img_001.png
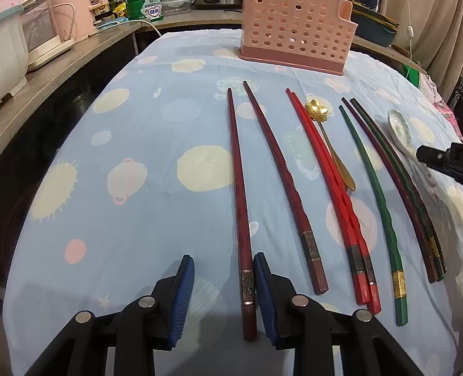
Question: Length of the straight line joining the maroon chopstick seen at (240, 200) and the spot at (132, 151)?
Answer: 0.104 meters

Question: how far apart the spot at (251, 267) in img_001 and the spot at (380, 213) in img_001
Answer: 0.116 meters

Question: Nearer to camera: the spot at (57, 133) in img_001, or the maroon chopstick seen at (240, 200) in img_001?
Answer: The maroon chopstick seen at (240, 200) in img_001

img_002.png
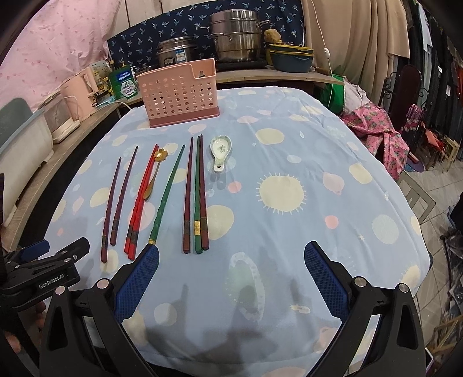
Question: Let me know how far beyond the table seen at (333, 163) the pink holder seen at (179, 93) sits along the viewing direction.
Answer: 0.092 meters

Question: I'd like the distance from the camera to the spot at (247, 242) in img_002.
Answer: 0.190 meters

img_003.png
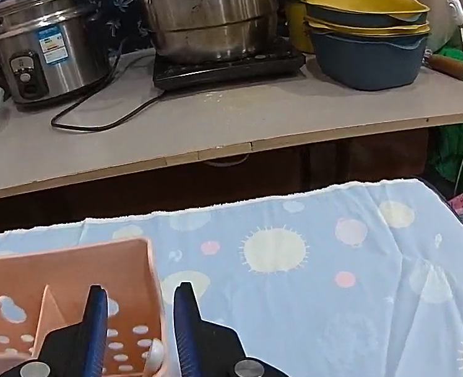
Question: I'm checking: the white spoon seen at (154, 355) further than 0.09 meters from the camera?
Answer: Yes

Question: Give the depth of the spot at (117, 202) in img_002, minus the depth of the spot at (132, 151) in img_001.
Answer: 0.073 meters

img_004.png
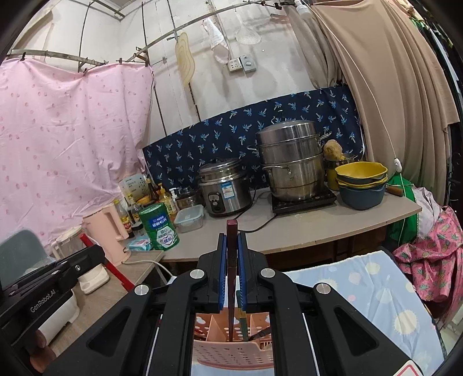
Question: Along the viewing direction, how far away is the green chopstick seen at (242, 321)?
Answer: 0.144 meters

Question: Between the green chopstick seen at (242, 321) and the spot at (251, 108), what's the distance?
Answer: 1.031 meters

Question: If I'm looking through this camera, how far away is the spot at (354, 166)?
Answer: 0.677 meters

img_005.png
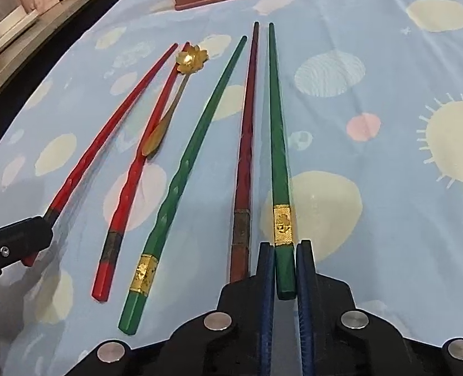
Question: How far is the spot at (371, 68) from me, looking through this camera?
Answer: 0.197 meters

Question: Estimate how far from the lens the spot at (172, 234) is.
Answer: 0.173 meters

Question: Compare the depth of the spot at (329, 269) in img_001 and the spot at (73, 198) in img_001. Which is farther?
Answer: The spot at (73, 198) in img_001

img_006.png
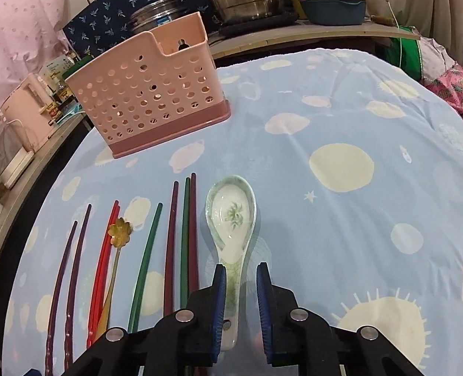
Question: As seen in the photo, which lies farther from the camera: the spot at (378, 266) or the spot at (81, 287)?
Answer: The spot at (81, 287)

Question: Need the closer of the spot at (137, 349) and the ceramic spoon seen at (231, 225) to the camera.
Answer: The spot at (137, 349)

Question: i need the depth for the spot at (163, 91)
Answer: 0.251 meters

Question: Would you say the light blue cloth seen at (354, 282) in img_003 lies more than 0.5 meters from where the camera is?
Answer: No

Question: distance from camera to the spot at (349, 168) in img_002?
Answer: 0.249 meters

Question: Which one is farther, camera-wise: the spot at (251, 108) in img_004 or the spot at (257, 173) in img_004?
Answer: The spot at (257, 173) in img_004

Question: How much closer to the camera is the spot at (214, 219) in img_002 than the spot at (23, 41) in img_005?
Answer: 0.317 meters

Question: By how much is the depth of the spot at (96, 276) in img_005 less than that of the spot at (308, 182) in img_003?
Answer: 0.539 meters

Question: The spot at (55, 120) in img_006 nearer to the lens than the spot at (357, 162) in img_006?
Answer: No

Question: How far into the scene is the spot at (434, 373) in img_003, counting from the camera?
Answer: 0.240 meters

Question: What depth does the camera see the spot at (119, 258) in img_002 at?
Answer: 0.183 meters

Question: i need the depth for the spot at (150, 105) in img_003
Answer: 0.663 meters

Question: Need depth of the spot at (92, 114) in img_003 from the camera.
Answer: 0.672 meters

